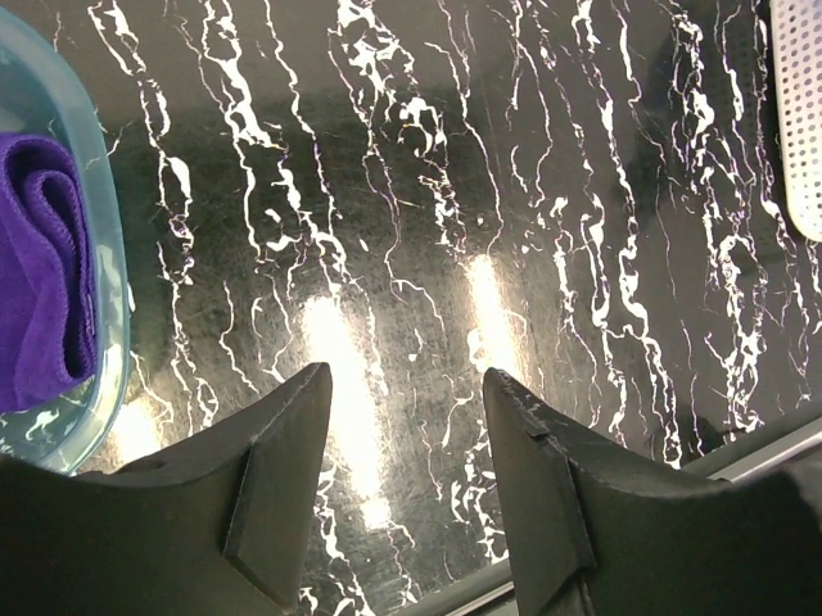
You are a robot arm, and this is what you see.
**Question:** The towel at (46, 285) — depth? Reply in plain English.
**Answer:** The distance from the camera to the towel is 27.1 cm.

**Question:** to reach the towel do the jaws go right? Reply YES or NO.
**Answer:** NO

